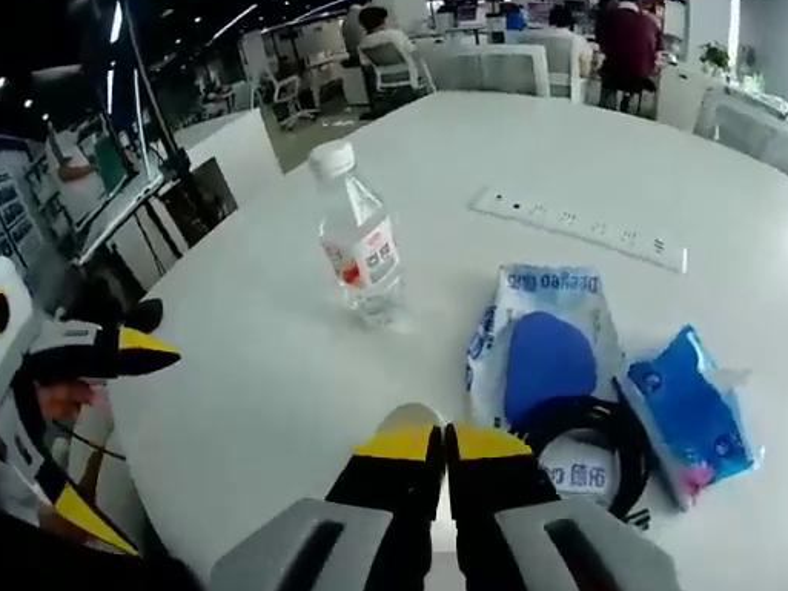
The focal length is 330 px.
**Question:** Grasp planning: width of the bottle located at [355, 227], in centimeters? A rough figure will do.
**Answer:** About 6 centimeters across.

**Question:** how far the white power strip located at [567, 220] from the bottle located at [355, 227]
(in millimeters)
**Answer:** I'd say 320 millimeters.

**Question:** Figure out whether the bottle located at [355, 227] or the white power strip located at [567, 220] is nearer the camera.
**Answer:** The bottle is closer to the camera.

